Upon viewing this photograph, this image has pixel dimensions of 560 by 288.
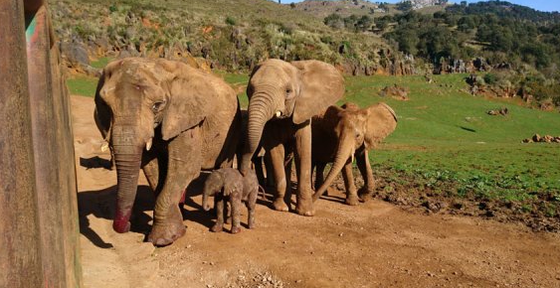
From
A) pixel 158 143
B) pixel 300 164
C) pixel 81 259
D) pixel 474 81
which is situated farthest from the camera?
pixel 474 81

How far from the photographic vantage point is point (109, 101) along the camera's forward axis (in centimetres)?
549

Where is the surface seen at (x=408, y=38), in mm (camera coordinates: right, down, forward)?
(19829, -16365, 70720)

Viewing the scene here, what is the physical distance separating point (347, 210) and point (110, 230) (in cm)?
454

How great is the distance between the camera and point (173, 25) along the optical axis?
45.1 meters

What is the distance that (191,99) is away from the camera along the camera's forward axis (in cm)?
659

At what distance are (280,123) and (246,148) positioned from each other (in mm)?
1203

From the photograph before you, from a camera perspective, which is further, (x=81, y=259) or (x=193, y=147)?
(x=193, y=147)

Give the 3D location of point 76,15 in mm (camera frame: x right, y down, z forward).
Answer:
(-17798, -11250, 40791)

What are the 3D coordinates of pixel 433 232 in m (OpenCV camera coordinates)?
(2.59, 1.51, 7.71)

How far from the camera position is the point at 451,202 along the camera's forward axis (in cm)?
997

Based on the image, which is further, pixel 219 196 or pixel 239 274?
pixel 219 196

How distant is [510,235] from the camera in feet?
25.0

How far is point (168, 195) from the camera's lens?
6.45 m

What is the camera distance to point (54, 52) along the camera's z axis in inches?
165

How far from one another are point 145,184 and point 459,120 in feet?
90.2

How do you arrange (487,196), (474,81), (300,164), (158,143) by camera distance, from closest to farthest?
(158,143), (300,164), (487,196), (474,81)

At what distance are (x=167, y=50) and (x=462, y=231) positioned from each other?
3393 centimetres

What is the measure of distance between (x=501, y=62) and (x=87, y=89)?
53.9 metres

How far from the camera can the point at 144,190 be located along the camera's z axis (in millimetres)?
9369

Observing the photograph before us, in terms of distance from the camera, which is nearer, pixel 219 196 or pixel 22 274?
pixel 22 274

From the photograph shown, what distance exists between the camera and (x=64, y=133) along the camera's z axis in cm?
427

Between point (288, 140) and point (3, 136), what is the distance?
24.8 feet
